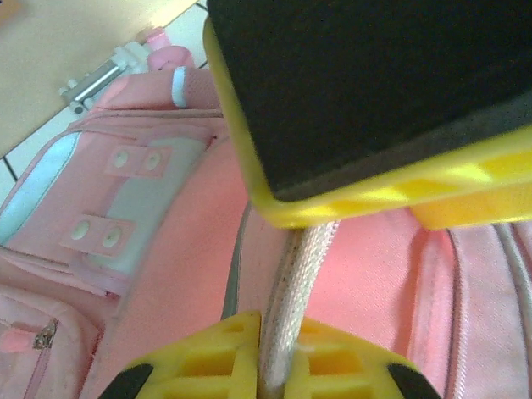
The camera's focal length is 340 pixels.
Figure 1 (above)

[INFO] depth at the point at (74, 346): 7.4 inches
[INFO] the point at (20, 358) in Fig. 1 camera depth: 7.7 inches
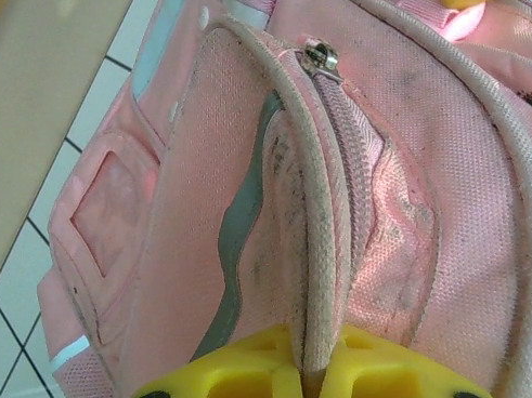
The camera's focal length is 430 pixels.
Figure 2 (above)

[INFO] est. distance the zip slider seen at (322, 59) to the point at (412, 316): 2.6 inches
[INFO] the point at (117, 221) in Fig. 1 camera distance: 8.5 inches
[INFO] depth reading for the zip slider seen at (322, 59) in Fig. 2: 4.3 inches
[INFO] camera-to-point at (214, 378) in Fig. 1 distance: 2.3 inches
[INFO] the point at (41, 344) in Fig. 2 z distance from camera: 17.1 inches
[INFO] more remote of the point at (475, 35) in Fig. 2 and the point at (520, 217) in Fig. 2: the point at (475, 35) in Fig. 2
